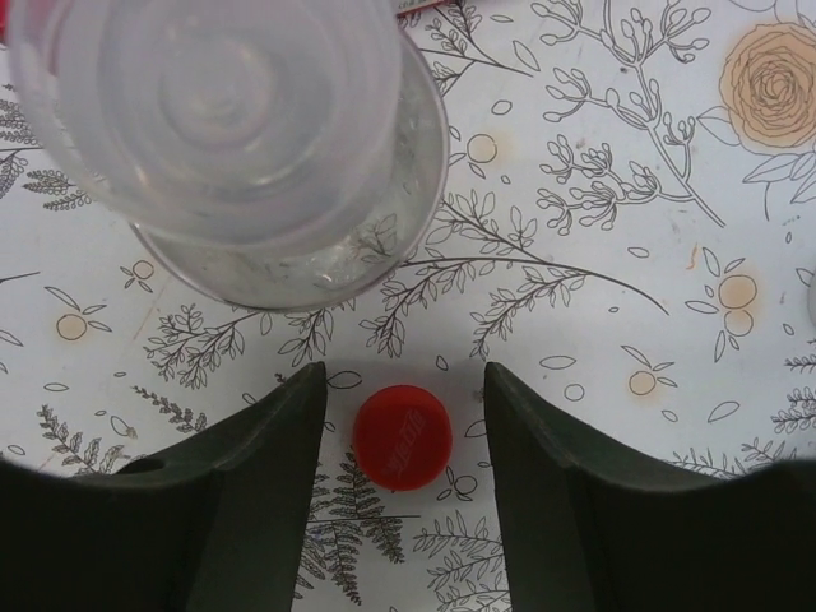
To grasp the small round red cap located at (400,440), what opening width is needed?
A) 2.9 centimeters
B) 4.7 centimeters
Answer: A
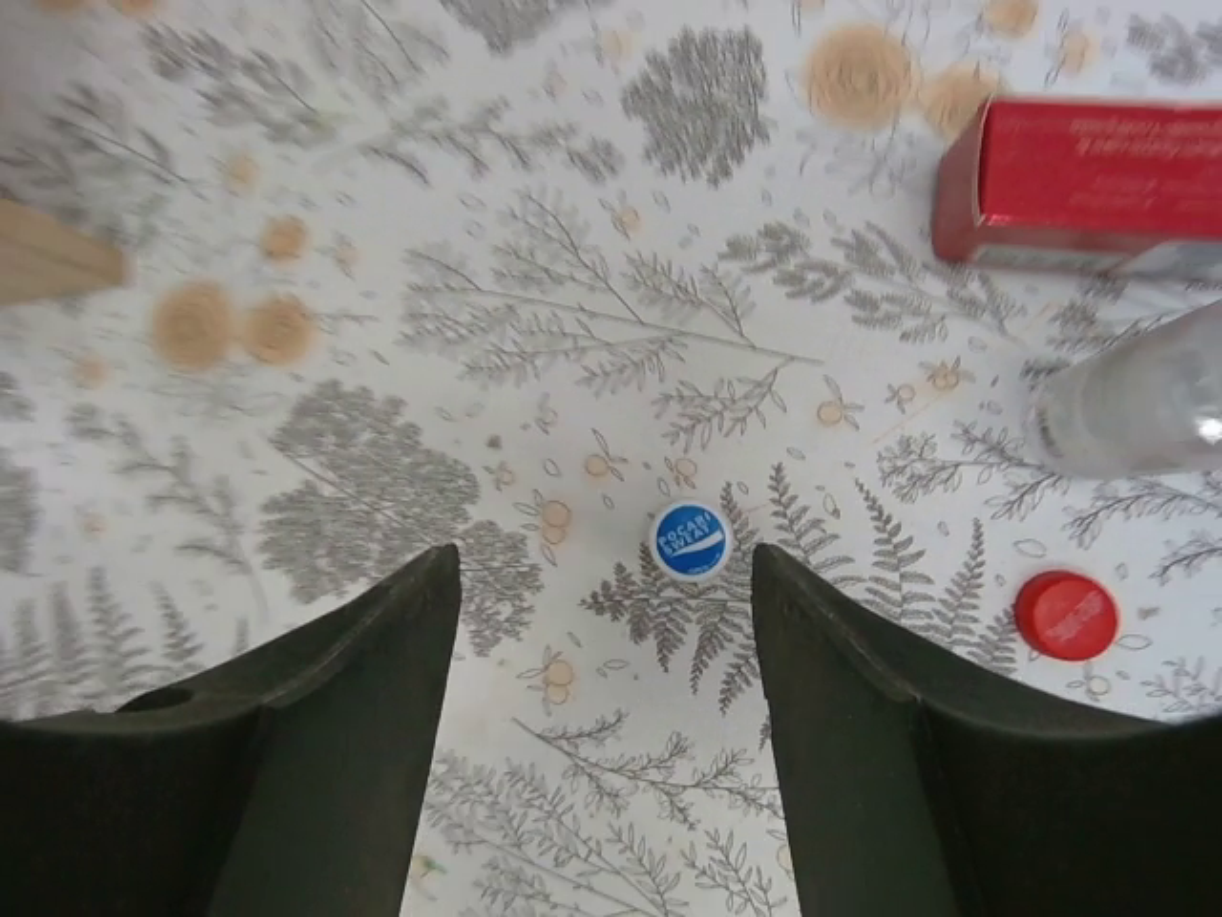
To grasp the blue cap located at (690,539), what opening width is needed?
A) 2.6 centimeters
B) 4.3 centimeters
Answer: A
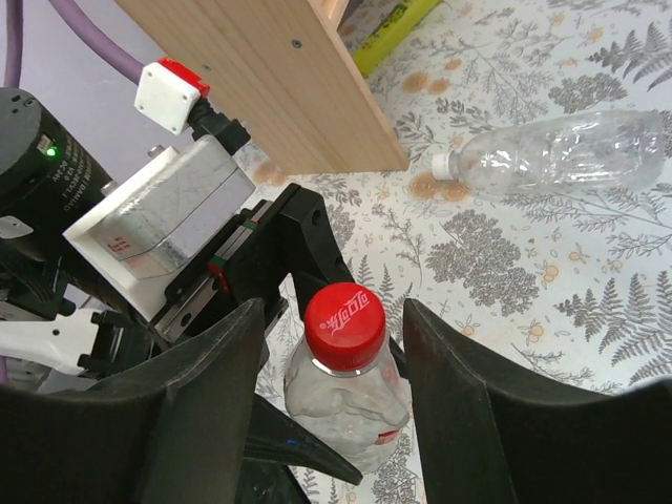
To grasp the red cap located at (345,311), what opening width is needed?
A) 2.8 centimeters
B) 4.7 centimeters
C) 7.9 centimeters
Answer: A
